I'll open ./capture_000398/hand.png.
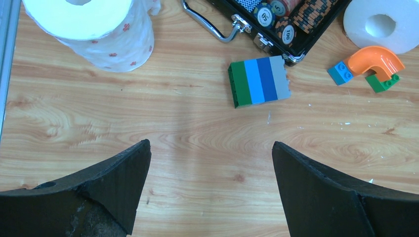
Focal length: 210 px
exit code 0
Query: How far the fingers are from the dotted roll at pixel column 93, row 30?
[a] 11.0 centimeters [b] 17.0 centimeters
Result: [b]
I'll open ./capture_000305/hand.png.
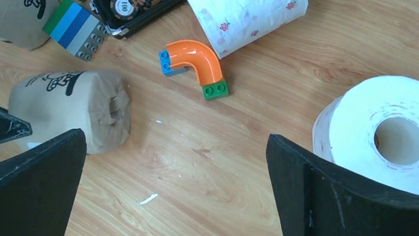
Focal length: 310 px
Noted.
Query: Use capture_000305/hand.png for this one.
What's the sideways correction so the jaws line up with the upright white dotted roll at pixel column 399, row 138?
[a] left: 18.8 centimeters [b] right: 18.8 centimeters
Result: [b]
